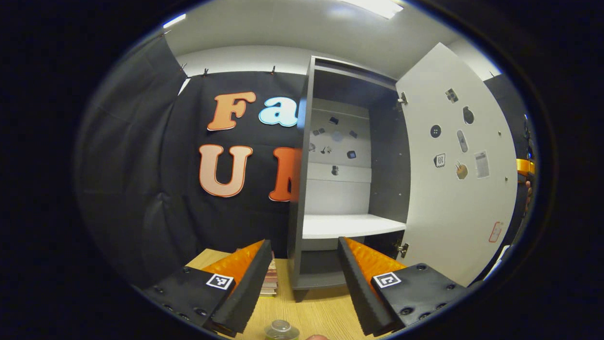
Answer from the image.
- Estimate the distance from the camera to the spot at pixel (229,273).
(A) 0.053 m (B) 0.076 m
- (B)
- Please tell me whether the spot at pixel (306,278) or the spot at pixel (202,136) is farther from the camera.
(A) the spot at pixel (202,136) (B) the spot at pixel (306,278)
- (A)
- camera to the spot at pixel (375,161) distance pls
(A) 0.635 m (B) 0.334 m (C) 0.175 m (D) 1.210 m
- (A)
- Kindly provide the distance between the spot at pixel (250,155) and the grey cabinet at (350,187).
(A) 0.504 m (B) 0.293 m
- (A)
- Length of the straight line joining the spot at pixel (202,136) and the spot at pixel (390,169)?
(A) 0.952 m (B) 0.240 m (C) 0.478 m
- (A)
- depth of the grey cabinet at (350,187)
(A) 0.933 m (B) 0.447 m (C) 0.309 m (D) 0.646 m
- (D)
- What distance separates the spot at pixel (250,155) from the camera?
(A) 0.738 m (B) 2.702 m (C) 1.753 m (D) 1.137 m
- (A)
